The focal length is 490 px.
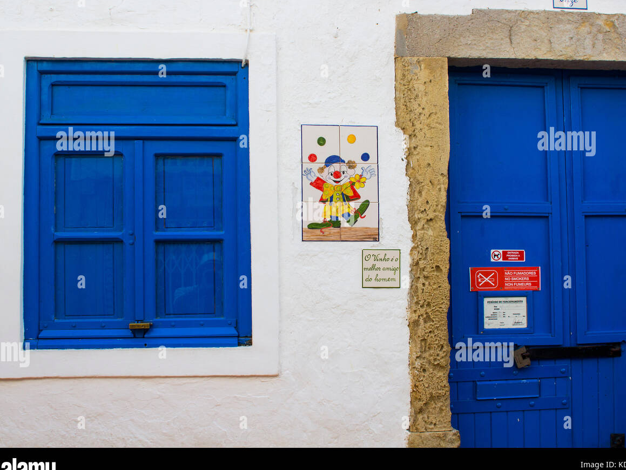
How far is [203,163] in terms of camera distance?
9.51 feet

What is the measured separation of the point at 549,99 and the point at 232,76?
1.99 m

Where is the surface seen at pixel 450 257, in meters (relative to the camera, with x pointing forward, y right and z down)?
(3.04, 0.85, 0.14)

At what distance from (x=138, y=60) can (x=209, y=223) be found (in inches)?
40.2

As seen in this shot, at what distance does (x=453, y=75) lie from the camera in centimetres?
309

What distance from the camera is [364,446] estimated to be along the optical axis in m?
2.78

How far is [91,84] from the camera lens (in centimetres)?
288

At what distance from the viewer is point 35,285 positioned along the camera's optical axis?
2796 mm

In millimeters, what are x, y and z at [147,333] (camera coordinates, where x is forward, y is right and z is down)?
(2811, -934, 559)

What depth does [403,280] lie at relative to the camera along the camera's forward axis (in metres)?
2.85

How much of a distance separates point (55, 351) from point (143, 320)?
1.60 ft

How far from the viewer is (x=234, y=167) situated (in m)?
2.88

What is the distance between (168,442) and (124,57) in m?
2.19

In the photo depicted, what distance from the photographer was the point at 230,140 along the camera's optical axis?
288 centimetres

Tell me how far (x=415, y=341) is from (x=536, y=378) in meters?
0.88

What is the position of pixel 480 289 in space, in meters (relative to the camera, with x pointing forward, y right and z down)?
(3.06, 1.05, 0.34)

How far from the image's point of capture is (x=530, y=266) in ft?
10.1

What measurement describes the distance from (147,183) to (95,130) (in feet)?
1.37
